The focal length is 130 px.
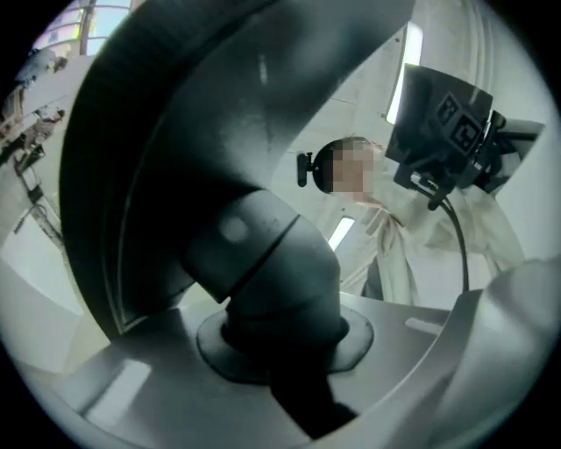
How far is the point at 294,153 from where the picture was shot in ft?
4.96

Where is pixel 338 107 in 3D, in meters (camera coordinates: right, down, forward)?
(0.627, -1.223, 1.060)

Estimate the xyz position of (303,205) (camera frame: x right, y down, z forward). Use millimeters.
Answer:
(368, -263, 1964)

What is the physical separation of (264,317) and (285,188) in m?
1.89

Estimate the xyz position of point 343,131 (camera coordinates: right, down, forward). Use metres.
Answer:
(0.705, -1.018, 1.206)

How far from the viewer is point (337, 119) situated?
1.15 metres

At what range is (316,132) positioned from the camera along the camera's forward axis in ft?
4.23

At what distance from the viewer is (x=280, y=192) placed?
6.315 feet

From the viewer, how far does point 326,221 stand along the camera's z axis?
6.696 feet

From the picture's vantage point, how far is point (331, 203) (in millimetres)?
1823

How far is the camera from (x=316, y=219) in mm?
2066

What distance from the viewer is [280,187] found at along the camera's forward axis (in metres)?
1.87

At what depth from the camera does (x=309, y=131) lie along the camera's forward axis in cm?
130.5
